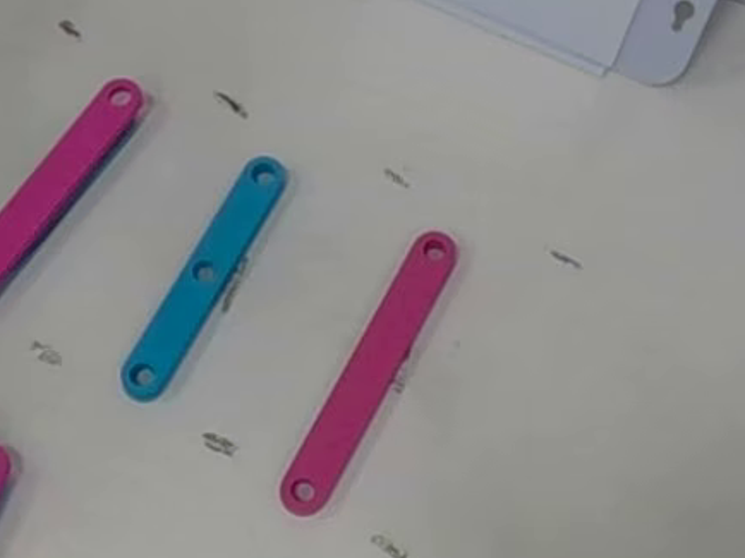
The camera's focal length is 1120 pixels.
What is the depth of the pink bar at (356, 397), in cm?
45.8
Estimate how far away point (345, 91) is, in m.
0.49
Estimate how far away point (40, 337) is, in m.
0.46
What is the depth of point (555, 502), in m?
0.42
